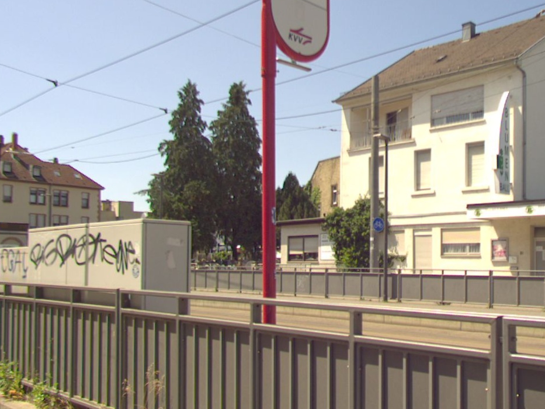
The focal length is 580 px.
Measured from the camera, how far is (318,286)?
1825 centimetres

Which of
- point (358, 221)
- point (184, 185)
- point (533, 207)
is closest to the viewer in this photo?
point (533, 207)

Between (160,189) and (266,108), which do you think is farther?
(160,189)

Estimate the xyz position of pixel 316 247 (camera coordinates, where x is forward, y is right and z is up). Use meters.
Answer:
(33.89, 2.62, -2.44)

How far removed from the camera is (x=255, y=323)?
1382 centimetres

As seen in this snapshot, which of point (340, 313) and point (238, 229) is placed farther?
point (238, 229)

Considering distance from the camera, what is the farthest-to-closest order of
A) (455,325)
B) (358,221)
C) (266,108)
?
(358,221) > (455,325) > (266,108)

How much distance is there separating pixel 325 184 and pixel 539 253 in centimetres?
4042

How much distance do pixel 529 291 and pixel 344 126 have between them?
2089 cm

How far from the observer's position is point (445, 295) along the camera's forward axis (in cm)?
1468

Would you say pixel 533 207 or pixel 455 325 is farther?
pixel 533 207

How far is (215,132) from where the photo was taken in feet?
175

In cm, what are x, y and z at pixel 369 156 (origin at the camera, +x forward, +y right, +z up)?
(3127, 525, 253)

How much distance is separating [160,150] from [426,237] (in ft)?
94.3

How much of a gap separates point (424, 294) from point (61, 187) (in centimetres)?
7582

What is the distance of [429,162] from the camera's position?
28.5m

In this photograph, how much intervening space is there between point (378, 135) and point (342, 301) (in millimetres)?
4825

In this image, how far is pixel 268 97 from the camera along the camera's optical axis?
339 cm

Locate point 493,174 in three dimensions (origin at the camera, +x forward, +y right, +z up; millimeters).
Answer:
(25549, 10070, 1343)

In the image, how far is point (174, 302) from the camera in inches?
161

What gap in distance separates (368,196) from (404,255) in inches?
154

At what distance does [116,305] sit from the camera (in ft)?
13.3

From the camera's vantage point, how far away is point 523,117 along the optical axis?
81.6 feet
